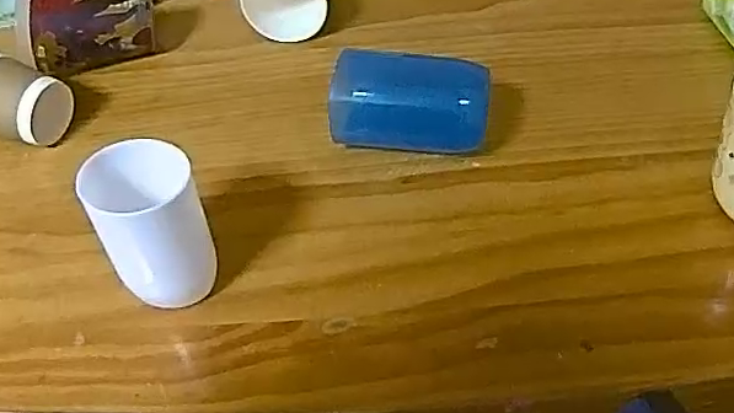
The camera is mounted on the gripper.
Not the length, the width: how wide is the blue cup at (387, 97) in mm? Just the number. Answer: 63
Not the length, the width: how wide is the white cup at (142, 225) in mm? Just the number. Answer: 59
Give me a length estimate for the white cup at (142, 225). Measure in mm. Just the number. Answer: 100
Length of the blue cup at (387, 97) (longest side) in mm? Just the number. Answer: 102
